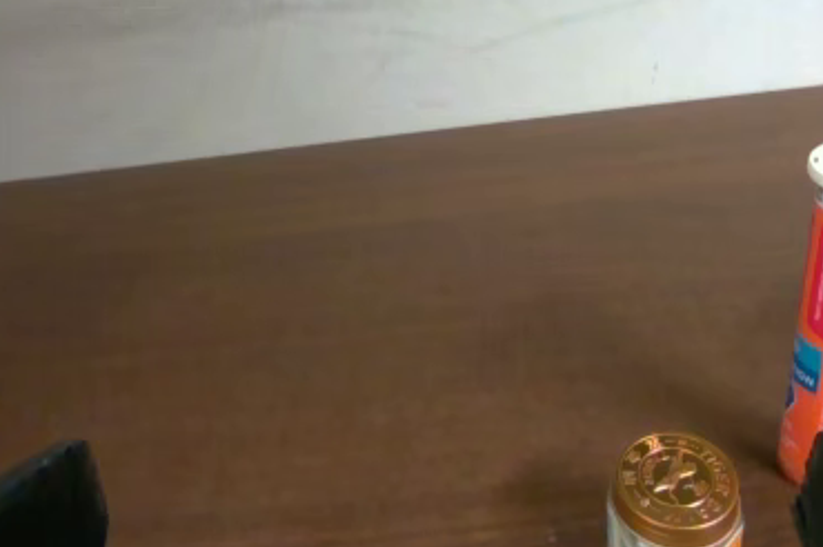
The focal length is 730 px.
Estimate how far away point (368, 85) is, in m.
0.625
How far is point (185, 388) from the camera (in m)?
0.379
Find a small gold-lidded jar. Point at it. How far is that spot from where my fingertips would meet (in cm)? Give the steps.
Where the fingertips would meet: at (452, 476), depth ≈ 9.5 cm
Small gold-lidded jar: at (675, 505), depth ≈ 21.9 cm
Forward = object depth - fingertip depth = 21.9 - 9.5 = 12.4 cm
Right of the fingertips ≈ 6.7 cm
Down from the fingertips ≈ 5.3 cm
Straight-line distance = sqrt(forward^2 + right^2 + down^2) = sqrt(12.4^2 + 6.7^2 + 5.3^2) = 15.1 cm
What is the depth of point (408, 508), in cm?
29.5
